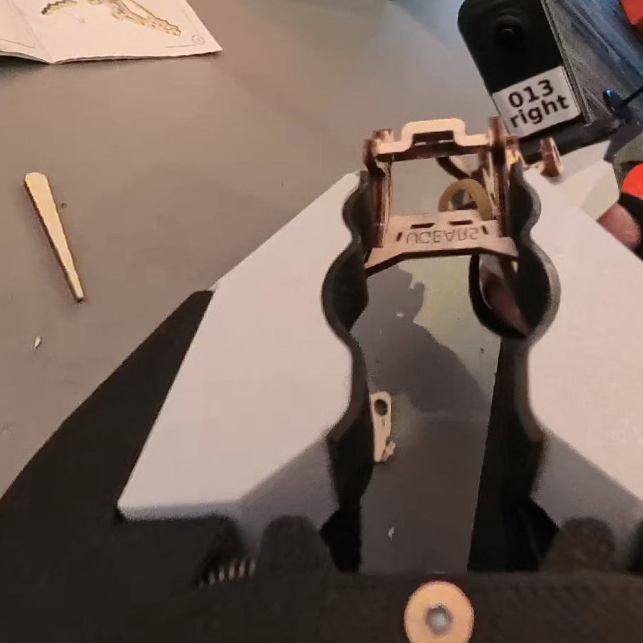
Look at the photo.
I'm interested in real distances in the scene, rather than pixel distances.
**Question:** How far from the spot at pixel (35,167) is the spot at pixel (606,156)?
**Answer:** About 21.8 cm, straight-line.

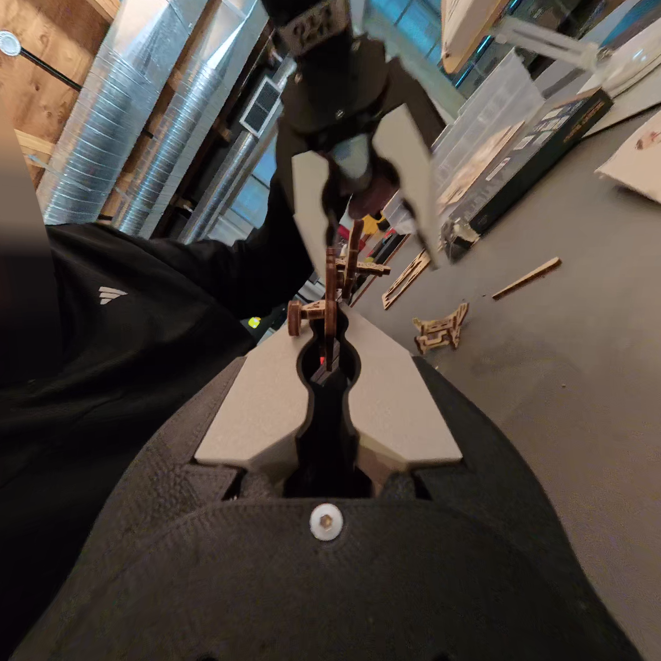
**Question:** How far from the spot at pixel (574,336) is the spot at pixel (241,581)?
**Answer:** About 19.5 cm, straight-line.

